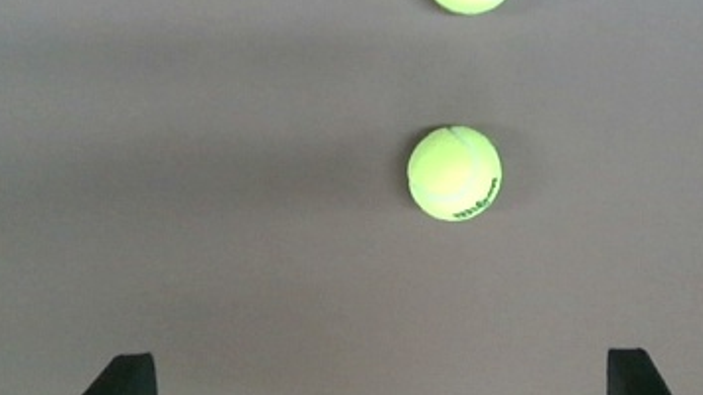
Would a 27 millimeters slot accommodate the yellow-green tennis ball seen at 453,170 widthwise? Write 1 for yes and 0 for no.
0
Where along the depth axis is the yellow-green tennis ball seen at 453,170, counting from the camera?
530 millimeters
